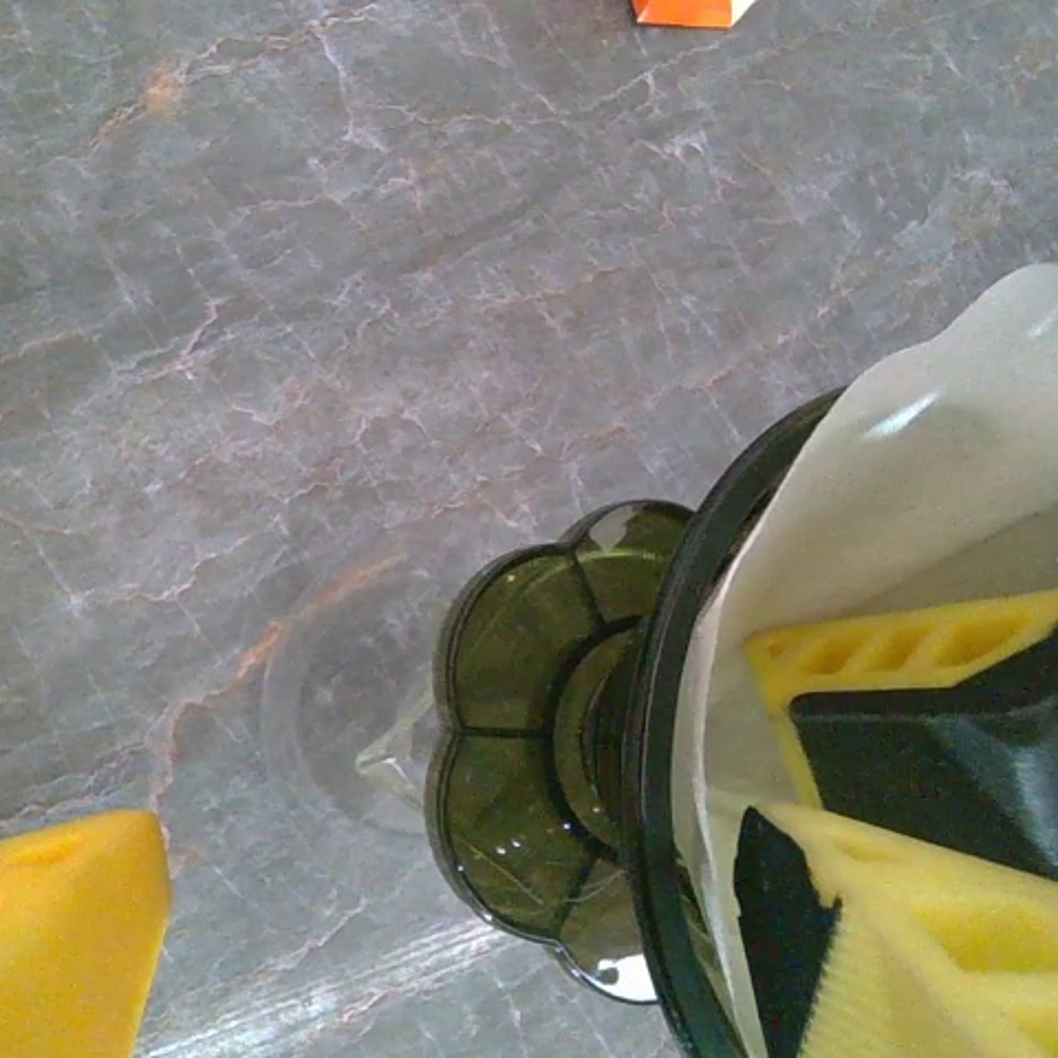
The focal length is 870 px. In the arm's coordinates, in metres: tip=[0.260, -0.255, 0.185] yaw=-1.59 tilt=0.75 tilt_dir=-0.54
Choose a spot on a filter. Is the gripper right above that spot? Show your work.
Filter: pixel (913, 463)
Spot straight below the gripper: (204, 756)
Offset right in the image: about 0.058 m
Offset up in the image: about 0.045 m
Image right, in the arm's axes = (cos(yaw), sin(yaw)) = (cos(-1.59), sin(-1.59)) = (-0.019, -1.000)
Image up, in the arm's axes = (-sin(yaw), cos(yaw)) = (1.000, -0.019)
Move = offset right * image right + offset up * image up = 0.058 * (-0.019, -1.000) + 0.045 * (1.000, -0.019) = (0.044, -0.059) m
Goal = tip + move = (0.260, -0.255) + (0.044, -0.059) = (0.304, -0.314) m
Length of the move = sqrt(0.044^2 + (-0.059)^2) = 0.074 m
Lined up (within 0.02 m)? 0.074 >= 0.02, so no
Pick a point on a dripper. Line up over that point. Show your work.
Dripper: pixel (527, 684)
Spot straight below the gripper: (204, 756)
Offset right in the image: about 0.042 m
Offset up in the image: about 0.019 m
Image right, in the arm's axes = (cos(yaw), sin(yaw)) = (cos(-1.59), sin(-1.59)) = (-0.019, -1.000)
Image up, in the arm's axes = (-sin(yaw), cos(yaw)) = (1.000, -0.019)
Move = offset right * image right + offset up * image up = 0.042 * (-0.019, -1.000) + 0.019 * (1.000, -0.019) = (0.018, -0.042) m
Goal = tip + move = (0.260, -0.255) + (0.018, -0.042) = (0.278, -0.297) m
Length of the move = sqrt(0.018^2 + (-0.042)^2) = 0.046 m
Already lined up (within 0.02 m)? 0.046 >= 0.02, so no
